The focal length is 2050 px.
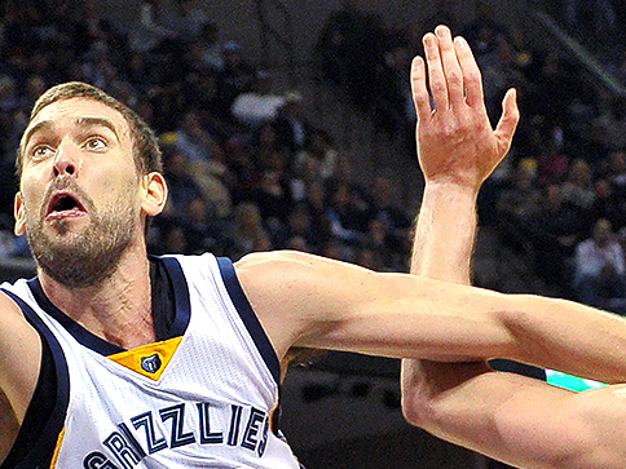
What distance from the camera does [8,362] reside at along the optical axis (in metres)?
3.94

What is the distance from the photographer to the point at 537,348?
4308mm

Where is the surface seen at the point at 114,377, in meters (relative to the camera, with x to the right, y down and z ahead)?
(-0.39, 0.28, 4.02)

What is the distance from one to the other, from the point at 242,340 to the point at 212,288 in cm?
15

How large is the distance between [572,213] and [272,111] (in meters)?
3.64

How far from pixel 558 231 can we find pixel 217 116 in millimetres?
3997

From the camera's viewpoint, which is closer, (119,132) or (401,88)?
(119,132)

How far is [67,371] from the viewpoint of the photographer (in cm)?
399

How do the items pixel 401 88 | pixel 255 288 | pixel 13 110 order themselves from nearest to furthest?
1. pixel 255 288
2. pixel 13 110
3. pixel 401 88

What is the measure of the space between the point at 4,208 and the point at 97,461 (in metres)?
15.3

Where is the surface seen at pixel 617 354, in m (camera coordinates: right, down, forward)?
(0.63, 0.25, 4.25)

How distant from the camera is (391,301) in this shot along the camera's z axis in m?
4.33

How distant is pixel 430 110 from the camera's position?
5.07 metres

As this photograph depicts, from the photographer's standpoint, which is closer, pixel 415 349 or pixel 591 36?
pixel 415 349

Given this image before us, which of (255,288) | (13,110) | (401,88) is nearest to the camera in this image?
(255,288)

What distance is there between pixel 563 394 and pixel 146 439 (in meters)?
0.84

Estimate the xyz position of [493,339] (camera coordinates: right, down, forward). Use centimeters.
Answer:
(38, 22, 429)

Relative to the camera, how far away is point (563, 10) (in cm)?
2667

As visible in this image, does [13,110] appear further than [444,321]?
Yes

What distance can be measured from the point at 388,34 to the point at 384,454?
17.3 ft

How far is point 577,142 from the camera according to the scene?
79.5 feet

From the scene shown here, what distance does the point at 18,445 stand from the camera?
12.9 feet

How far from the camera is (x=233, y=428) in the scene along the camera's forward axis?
160 inches
